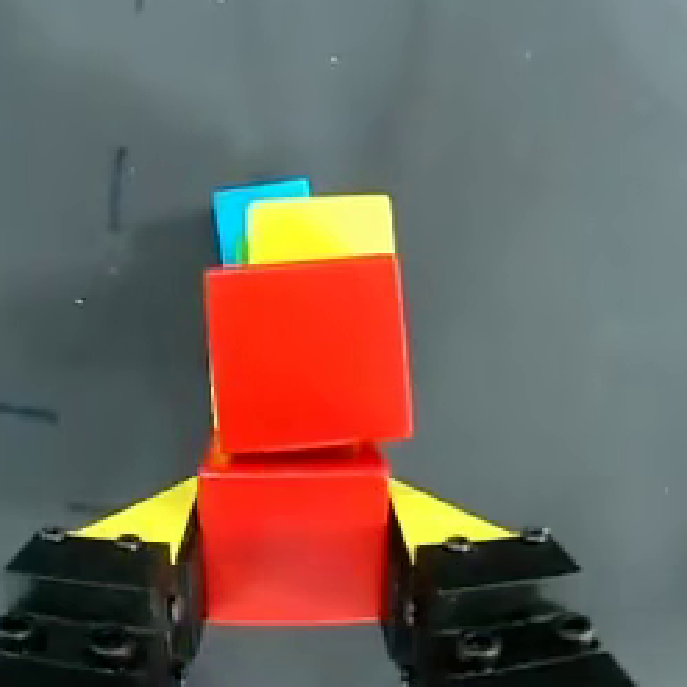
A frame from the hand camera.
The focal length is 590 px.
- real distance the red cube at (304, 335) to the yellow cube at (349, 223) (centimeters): 3.6
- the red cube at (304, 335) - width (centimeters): 3.1
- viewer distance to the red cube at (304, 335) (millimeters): 91
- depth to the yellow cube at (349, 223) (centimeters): 12.0
